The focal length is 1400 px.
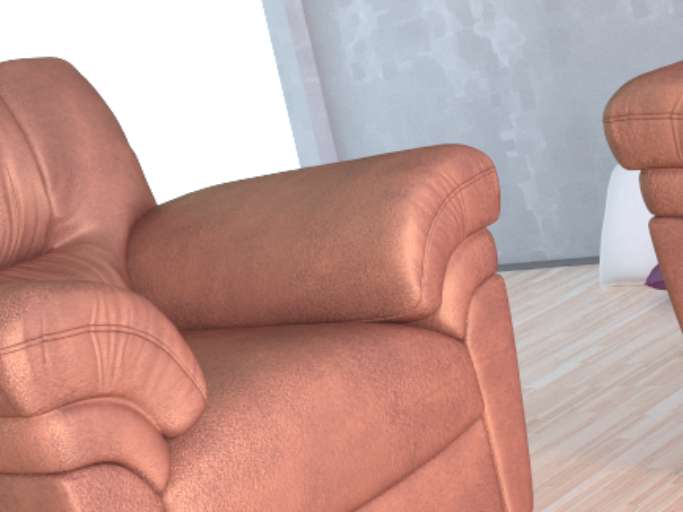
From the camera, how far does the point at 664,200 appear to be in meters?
2.16

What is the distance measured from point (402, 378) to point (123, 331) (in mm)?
481

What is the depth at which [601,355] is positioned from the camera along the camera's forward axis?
322cm

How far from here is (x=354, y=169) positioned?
213cm

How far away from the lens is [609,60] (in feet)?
13.6

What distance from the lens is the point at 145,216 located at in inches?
96.9

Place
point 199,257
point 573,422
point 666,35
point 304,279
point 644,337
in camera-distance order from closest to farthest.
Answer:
1. point 304,279
2. point 199,257
3. point 573,422
4. point 644,337
5. point 666,35

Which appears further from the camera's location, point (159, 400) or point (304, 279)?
point (304, 279)

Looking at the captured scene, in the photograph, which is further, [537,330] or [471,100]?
[471,100]

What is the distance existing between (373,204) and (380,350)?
0.76 ft

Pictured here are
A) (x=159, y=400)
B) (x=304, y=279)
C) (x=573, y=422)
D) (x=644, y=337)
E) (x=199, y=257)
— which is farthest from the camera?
(x=644, y=337)

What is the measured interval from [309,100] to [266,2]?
1.20 feet

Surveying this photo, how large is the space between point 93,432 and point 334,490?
0.39 m

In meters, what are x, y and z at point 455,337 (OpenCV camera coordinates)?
(0.16, 0.12, 2.05)

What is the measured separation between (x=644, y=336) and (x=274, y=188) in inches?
53.8

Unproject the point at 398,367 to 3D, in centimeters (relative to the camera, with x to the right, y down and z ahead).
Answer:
(8, 15, 190)

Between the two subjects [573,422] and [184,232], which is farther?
[573,422]

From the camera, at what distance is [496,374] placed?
2094 millimetres

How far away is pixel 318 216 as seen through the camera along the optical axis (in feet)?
6.83

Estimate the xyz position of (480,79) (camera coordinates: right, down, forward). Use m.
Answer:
(0.43, -0.55, 4.43)

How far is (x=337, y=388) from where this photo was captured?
1811 mm

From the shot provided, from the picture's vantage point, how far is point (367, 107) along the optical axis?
15.6ft

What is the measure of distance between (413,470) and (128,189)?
0.79 metres
